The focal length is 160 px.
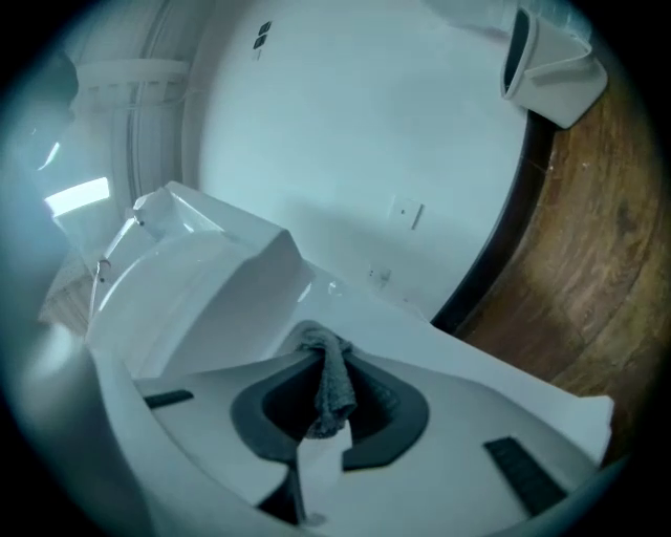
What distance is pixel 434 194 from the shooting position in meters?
0.387

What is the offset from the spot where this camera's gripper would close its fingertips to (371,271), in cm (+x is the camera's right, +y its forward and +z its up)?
(14.6, 48.3, 4.4)

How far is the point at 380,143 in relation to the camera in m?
0.396

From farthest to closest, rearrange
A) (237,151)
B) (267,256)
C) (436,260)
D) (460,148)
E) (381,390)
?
(237,151)
(436,260)
(460,148)
(267,256)
(381,390)

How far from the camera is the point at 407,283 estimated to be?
53.6cm

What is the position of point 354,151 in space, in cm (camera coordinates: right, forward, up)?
(6.5, 44.3, 38.0)

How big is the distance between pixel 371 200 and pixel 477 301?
483 mm

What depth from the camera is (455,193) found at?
1.165 feet

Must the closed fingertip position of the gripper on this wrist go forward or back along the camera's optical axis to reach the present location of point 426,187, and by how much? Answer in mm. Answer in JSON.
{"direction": "forward", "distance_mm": 284}

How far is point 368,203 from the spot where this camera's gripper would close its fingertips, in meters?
0.490

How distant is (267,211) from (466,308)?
37.25 inches

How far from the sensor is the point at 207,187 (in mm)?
1005

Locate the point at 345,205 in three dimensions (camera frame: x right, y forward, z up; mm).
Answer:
(37, 541, 227)

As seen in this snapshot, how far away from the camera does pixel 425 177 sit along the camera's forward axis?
381mm

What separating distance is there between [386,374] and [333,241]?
22.86 inches

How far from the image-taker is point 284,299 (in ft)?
0.408

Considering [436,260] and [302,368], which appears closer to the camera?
[302,368]

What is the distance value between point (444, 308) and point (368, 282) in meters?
0.296

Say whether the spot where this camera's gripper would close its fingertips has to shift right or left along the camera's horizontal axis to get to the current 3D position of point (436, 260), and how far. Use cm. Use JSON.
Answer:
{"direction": "right", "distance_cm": 33.2}

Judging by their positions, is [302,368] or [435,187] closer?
[302,368]

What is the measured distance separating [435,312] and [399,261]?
234 mm

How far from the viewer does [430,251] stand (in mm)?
457

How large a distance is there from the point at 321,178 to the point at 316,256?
32.4 centimetres

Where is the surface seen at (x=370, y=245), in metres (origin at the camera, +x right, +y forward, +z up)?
(0.128, 0.556, 0.081)

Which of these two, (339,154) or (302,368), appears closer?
(302,368)

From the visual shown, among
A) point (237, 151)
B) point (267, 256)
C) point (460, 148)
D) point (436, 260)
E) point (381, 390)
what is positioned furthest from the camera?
point (237, 151)

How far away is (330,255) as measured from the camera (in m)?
0.660
